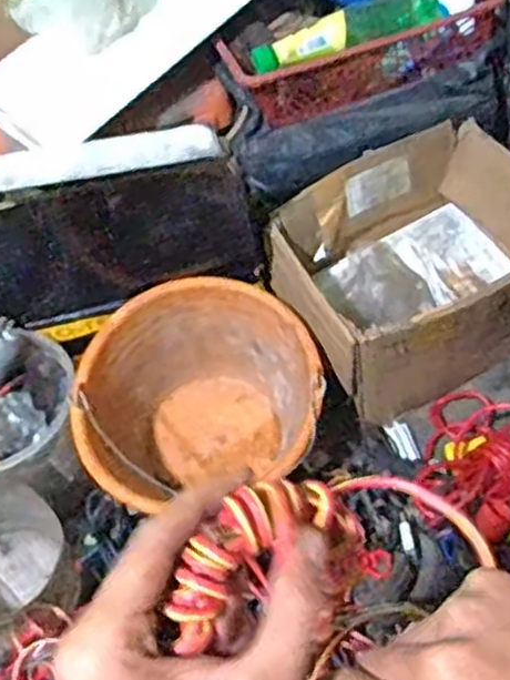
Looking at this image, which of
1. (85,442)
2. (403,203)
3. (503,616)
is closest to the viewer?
(503,616)

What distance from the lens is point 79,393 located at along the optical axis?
803mm

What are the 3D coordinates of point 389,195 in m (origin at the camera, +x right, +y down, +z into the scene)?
(0.167, -0.178, 0.947)

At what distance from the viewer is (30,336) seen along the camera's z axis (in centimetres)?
86.3

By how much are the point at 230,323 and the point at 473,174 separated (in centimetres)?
34.9

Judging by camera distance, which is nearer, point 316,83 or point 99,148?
point 99,148

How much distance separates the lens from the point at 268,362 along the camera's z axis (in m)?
0.910

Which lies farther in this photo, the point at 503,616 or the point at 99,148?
the point at 99,148

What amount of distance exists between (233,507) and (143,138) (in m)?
0.483

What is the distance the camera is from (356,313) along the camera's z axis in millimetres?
946

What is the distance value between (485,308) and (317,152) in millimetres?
275

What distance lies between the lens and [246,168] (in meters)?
0.911

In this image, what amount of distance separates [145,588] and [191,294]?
62.3 centimetres

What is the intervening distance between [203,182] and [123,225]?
4.04 inches

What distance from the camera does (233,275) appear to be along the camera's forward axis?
861 millimetres

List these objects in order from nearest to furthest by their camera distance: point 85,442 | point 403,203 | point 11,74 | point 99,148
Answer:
point 99,148 → point 85,442 → point 11,74 → point 403,203

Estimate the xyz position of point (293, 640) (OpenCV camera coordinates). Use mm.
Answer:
(13, 100, 270)

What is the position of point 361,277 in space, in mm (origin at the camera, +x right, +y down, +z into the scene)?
(134, -78, 963)

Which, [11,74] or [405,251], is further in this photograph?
[405,251]

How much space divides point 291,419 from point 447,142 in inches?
15.13

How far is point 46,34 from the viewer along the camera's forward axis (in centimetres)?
87.3

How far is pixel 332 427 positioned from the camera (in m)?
0.893

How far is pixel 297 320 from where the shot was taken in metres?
0.836
